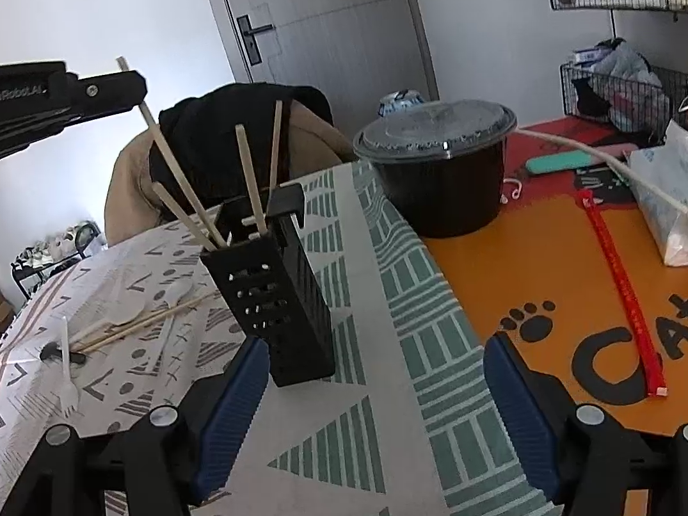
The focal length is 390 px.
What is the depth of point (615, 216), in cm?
35.1
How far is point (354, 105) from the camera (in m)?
1.763
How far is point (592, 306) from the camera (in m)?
0.268
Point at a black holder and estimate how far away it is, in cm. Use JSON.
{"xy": [265, 280], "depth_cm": 22.5}
